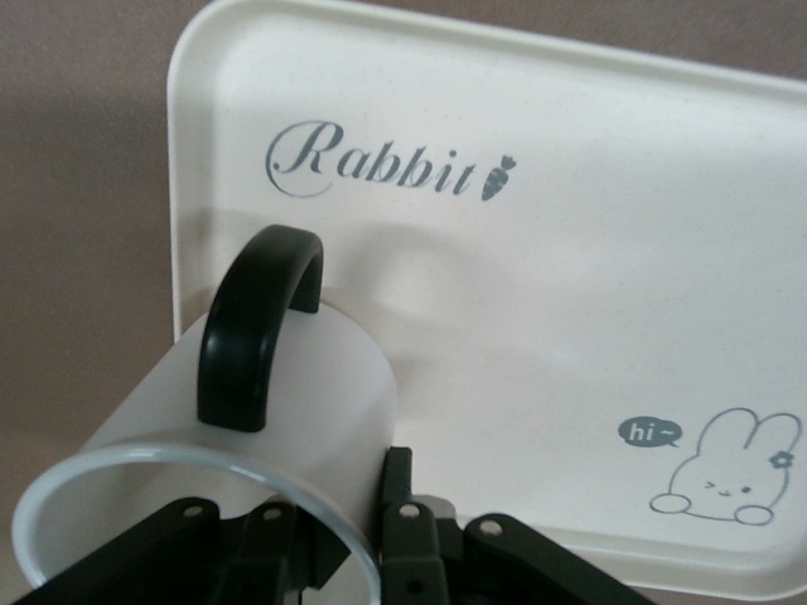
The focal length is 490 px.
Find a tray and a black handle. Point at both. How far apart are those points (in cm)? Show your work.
Tray: pixel (561, 226), depth: about 17.7 cm
Black handle: pixel (275, 274), depth: about 10.7 cm
Offset across the image: about 8.7 cm
Depth offset = 17.7 - 10.7 = 7.0 cm
Total distance = sqrt(offset across the image^2 + depth offset^2) = sqrt(8.7^2 + 7.0^2) = 11.2 cm
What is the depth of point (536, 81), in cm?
15.8
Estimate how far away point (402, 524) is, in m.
0.113
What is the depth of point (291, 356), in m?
0.134
